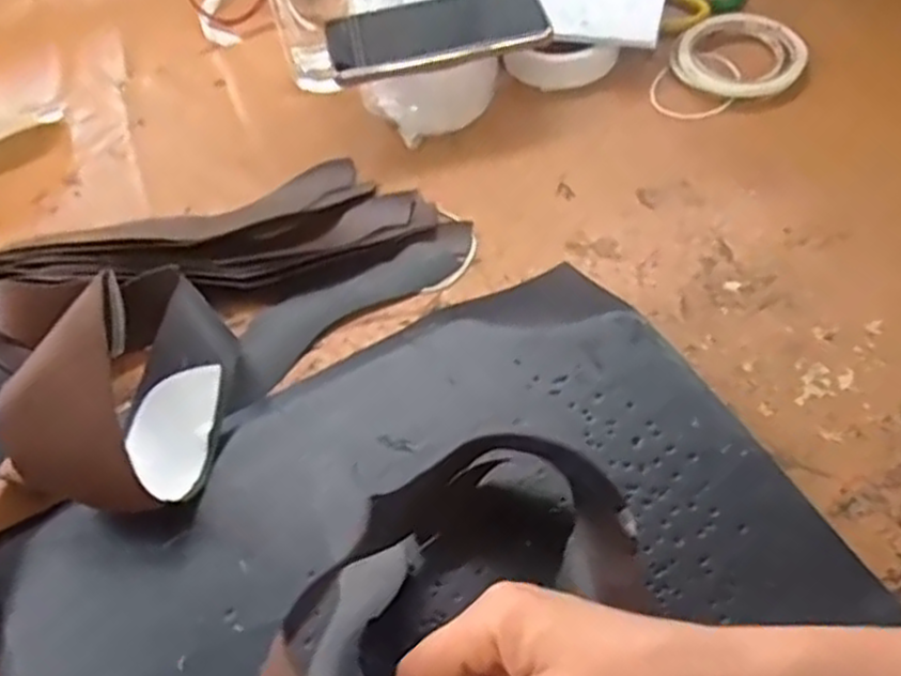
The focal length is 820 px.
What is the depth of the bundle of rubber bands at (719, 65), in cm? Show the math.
Opposite edges: (669, 59), (809, 59)
True size ≈ 10.9 cm
Size in pixels = 809 - 669 = 140 px
Distance from the camera = focal length * true size / size in pixels = 820 * 10.9 / 140 = 63.8 cm
